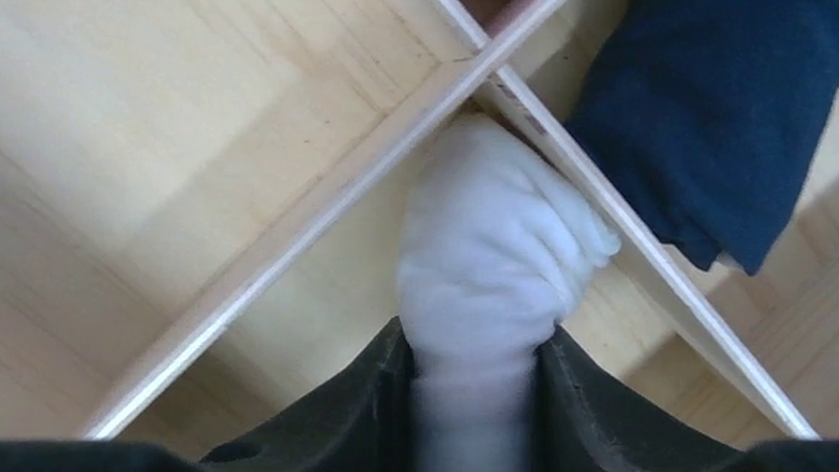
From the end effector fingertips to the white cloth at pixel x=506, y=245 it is 4.0 cm.
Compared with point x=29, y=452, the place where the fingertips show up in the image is higher.
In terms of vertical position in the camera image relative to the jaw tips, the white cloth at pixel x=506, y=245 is further up.
